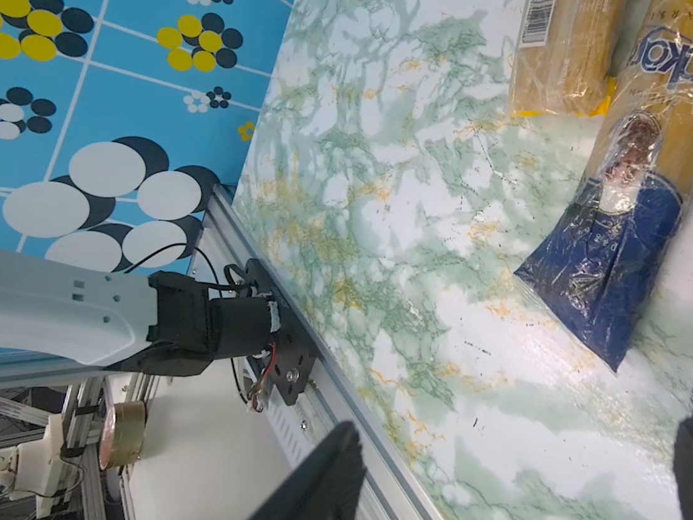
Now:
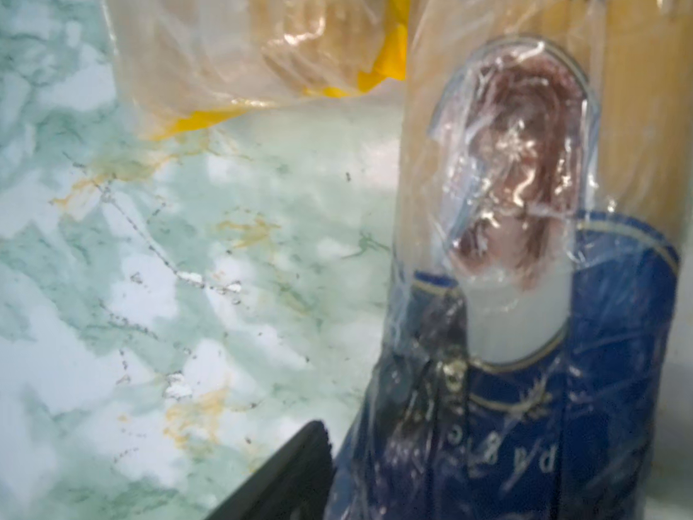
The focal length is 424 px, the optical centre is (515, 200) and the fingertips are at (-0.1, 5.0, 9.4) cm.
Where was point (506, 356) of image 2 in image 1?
[611, 210]
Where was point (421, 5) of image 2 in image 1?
[616, 93]
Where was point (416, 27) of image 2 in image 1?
[613, 100]
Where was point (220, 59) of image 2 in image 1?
[549, 96]
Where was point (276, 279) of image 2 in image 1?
[531, 182]
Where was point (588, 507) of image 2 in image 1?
[625, 268]
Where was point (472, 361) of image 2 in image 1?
[599, 210]
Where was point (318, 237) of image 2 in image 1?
[553, 169]
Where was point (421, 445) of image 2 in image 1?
[575, 232]
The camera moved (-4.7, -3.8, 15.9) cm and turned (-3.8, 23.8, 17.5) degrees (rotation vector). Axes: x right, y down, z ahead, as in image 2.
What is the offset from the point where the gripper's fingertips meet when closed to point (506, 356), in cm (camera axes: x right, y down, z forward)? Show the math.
Match in image 1: (611, 210)
Lens distortion: small
With the camera's turn undone = (611, 210) rotated by (3.8, -23.8, -17.5) degrees = (429, 180)
Parallax in y = 180 − 356 = -176 px
Pixels from centre = 180 − 200 = -20 px
Depth = (focal length × move down − pixels from centre × move ahead) ÷ parallax = (424 × (-3.8) − (-20) × 15.9) ÷ (-176) = (-1611.2 − (-318)) ÷ (-176) = -1293.2 ÷ (-176) = 7.3 cm
Right of the camera ≈ -0.2 cm
Down from the camera ≈ 2.5 cm
From the fingertips = (right, down, depth) − fingertips = (-0.2, 2.5, 7.3) − (-0.1, 5.0, 9.4) = (-0.1, -2.5, -2.1) cm
Between the fingers? no
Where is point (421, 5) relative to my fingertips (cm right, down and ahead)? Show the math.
Match in image 1: (616, 93)
Lens distortion: small, but non-square pixels can throw off triangulation
Depth ≈ 8.2 cm
Right of the camera ≈ -1.8 cm
Down from the camera ≈ -3.6 cm
From the fingertips = (right, down, depth) − fingertips = (-1.8, -3.6, 8.2) − (-0.1, 5.0, 9.4) = (-1.7, -8.6, -1.2) cm
Between the fingers? no
